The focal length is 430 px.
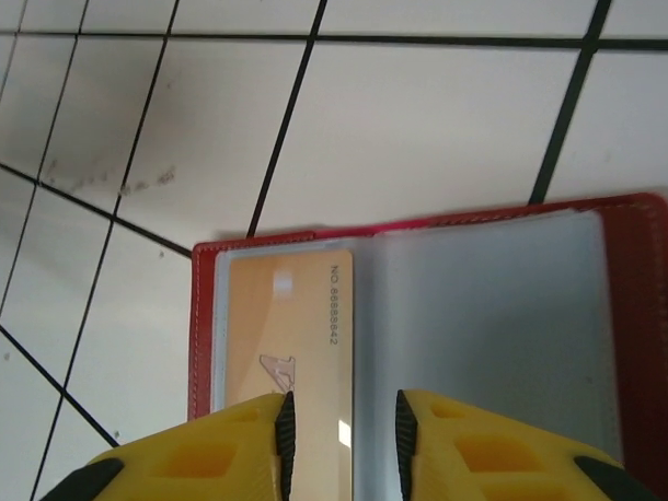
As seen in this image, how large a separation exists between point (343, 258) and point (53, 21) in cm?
30.5

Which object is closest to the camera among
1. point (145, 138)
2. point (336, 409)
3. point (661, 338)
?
point (661, 338)

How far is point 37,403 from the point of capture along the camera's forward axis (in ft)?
0.812

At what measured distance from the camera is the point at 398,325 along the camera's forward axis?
0.413ft

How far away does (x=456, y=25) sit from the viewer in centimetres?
13.9

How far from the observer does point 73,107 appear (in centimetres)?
27.0

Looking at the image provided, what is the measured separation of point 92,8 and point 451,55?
0.824 ft

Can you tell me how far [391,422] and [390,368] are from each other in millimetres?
15

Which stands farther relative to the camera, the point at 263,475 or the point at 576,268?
the point at 576,268

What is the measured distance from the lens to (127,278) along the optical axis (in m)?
0.216

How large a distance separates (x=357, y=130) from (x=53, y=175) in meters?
0.221

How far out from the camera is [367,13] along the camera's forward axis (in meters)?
0.159

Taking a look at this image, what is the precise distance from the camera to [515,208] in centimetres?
12.2

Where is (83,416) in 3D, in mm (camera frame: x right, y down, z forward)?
(-129, 86, 221)

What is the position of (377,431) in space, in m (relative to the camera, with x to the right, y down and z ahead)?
(0.013, 0.053, 0.125)

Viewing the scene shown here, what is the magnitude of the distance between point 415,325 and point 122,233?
0.170 meters

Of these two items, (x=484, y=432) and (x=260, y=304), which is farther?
(x=260, y=304)

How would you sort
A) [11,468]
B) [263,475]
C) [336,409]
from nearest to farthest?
[263,475]
[336,409]
[11,468]

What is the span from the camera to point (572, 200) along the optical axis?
4.50 inches

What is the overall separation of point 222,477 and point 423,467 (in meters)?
0.030

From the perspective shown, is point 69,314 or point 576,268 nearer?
point 576,268

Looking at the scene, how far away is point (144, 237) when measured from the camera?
8.41 inches

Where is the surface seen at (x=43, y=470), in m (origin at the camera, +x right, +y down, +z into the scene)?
(-0.160, 0.121, 0.235)
